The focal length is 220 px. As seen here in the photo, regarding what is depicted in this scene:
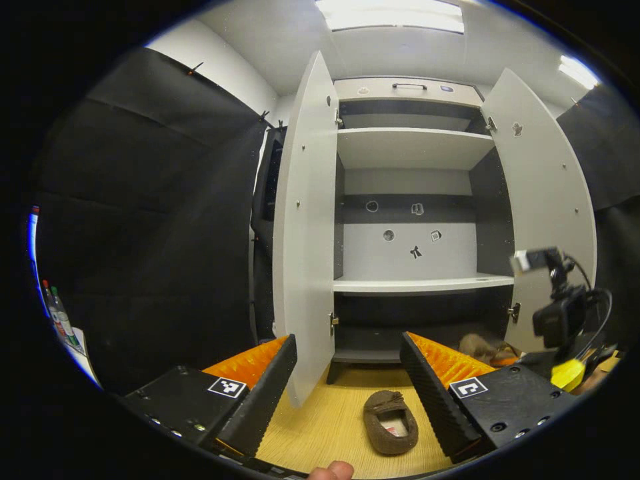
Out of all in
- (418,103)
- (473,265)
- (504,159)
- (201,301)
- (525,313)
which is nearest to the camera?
(525,313)

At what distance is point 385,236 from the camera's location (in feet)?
2.42

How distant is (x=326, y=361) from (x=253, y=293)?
34.26 inches

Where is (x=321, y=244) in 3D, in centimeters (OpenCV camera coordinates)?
(0.3, 0.9, 39.3)

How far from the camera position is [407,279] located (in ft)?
2.31

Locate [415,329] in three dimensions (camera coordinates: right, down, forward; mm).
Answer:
(279, 309, 546)

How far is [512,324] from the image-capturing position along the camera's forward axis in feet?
1.01

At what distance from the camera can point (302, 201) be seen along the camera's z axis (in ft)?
0.97

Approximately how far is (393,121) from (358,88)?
0.19 metres

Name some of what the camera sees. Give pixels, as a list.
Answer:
- held shoe (477,347)

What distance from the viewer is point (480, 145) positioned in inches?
17.07

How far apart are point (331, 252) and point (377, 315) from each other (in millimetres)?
348

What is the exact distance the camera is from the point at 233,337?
3.163ft

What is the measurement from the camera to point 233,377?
8.2 centimetres

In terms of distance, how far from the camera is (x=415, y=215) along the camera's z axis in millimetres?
708

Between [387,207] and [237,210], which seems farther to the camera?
[237,210]

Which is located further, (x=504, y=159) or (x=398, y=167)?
(x=398, y=167)

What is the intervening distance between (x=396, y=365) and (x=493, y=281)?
381 mm
